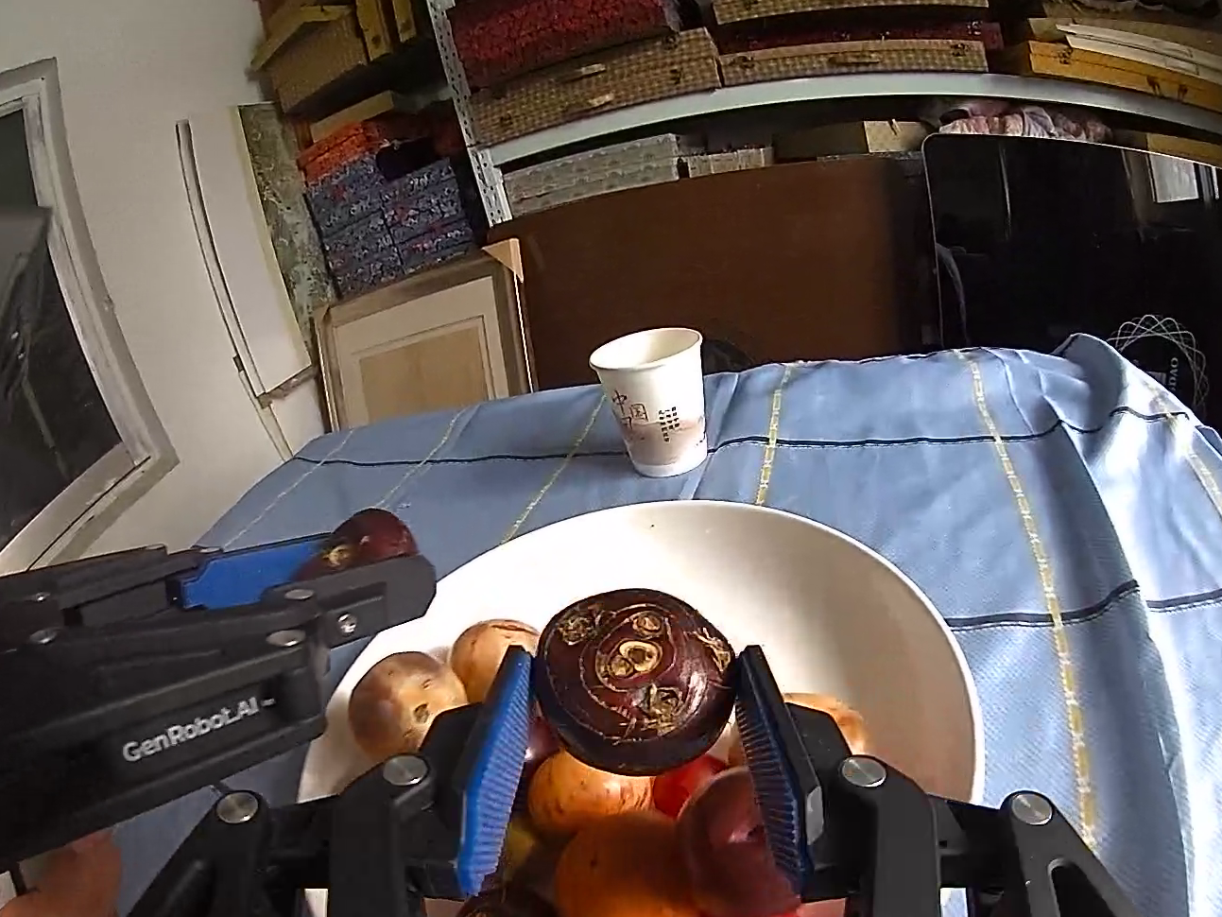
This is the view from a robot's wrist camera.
How much jaw opening does the paper cup require? Answer in m. Format: JSON -> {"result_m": 0.058}
Whats the length of the paper cup
Answer in m. Format: JSON -> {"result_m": 0.101}
nearer the camera? the paper cup or the dark brown fruit near <630, 690>
Format: JSON -> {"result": "dark brown fruit"}
What depth does the camera see the white plate at? Answer in m. Format: JSON -> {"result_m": 0.229}
